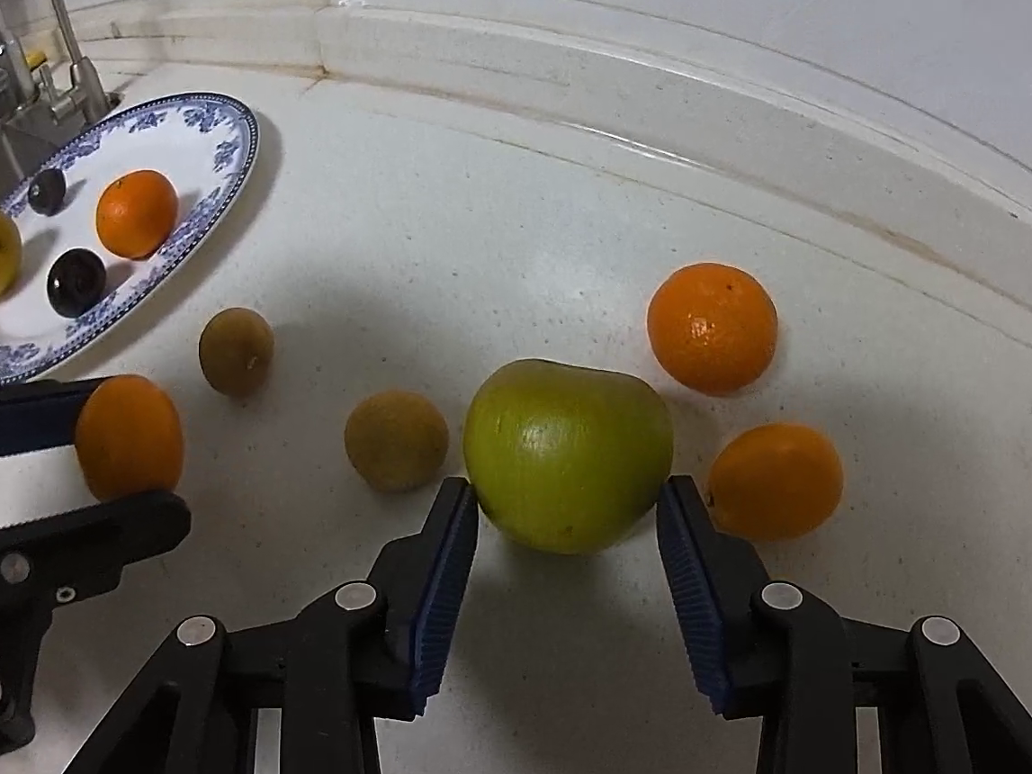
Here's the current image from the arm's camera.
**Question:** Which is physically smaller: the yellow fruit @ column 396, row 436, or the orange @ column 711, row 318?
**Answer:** yellow fruit

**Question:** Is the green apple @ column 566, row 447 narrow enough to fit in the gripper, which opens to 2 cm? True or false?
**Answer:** False

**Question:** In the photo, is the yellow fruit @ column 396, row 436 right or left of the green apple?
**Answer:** left

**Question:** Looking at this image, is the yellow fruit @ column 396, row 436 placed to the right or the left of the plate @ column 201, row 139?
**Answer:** right

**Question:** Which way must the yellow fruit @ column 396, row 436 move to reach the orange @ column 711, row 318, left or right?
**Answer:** right

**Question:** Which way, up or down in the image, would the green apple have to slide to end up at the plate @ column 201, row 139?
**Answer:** up

